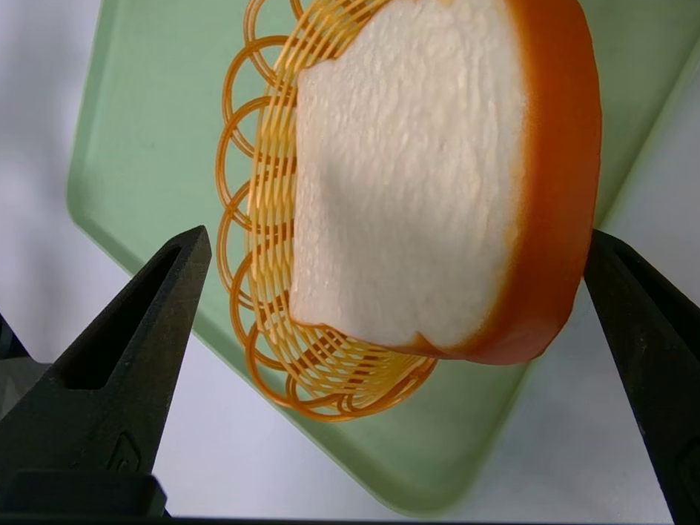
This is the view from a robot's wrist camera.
distance from camera to the spot at pixel <141, 22>? Report lengths in cm. Digits only.

34.7

As seen in the photo, which lies farther from the camera: the spot at pixel <357, 431> or the spot at pixel <603, 464>?

spot at pixel <357, 431>

Can you tell how far the spot at pixel <78, 98> is from the camera? Report lengths in cm. Digits only.

40.8

What distance separates the spot at pixel <161, 61> from the camera? Report lengths in cm. Digits only.

33.2

Is the spot at pixel <578, 108> or is the spot at pixel <640, 101> the farther one from the camera?

spot at pixel <640, 101>

Estimate, in the real 3D scene, the distance from the spot at pixel <78, 98> to the spot at pixel <640, 101>. Report lengths in cm. Digits only.

41.9

